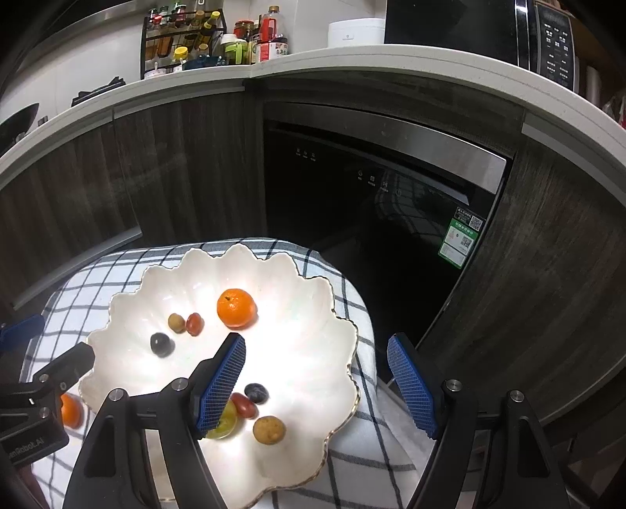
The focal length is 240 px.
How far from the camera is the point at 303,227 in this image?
62.5cm

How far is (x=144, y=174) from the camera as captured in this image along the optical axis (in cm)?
47.0

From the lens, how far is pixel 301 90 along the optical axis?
410mm

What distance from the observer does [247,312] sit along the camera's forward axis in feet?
0.855

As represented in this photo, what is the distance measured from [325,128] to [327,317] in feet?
1.203

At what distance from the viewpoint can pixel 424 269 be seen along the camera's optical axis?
372 mm

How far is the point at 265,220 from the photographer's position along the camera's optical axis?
0.794m

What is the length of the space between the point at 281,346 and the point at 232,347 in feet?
0.538

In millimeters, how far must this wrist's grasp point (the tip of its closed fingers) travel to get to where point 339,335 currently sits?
86

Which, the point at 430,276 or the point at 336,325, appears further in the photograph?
the point at 430,276

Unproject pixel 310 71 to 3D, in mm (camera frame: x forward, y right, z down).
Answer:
(352, -10, -386)

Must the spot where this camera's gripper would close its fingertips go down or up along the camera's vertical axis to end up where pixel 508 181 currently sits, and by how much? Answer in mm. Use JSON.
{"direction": "up", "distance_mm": 141}

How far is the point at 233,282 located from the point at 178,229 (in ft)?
1.569

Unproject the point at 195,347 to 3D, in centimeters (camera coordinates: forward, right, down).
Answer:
(24.6, -14.2, 9.1)

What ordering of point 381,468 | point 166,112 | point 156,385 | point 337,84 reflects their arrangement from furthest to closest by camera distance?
point 166,112
point 337,84
point 156,385
point 381,468

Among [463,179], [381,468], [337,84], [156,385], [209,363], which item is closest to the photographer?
[209,363]

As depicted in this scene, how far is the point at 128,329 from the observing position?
219 millimetres

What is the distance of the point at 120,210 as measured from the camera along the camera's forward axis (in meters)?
0.469

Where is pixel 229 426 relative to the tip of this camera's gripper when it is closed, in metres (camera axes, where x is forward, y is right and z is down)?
(0.032, -0.074, 0.096)

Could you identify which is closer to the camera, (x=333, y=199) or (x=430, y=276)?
(x=430, y=276)

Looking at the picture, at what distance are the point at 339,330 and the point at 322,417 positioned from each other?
7.9 cm

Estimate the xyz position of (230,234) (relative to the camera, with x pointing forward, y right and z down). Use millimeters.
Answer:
(767, -287, -117)

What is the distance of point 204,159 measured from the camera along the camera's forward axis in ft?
1.844

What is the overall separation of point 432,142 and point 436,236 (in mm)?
139

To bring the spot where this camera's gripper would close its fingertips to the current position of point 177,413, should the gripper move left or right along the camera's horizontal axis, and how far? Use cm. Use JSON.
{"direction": "left", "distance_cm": 4.5}

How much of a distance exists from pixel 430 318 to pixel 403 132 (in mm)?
317
